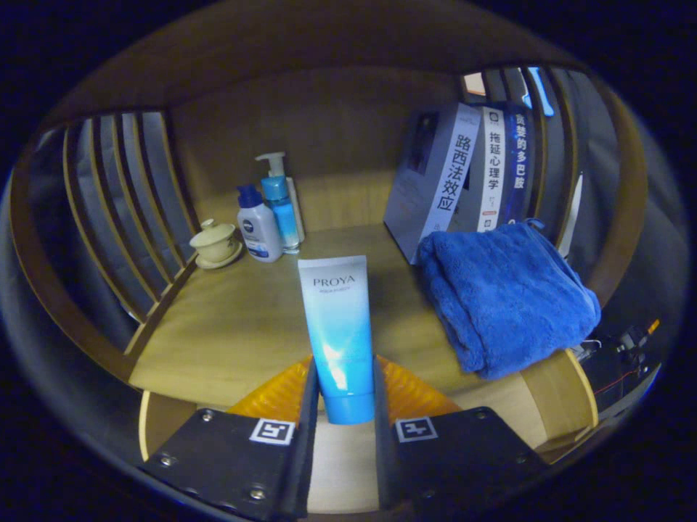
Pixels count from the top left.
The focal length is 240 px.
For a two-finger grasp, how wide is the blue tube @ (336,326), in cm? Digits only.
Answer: 3.4
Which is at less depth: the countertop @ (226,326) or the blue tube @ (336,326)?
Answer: blue tube
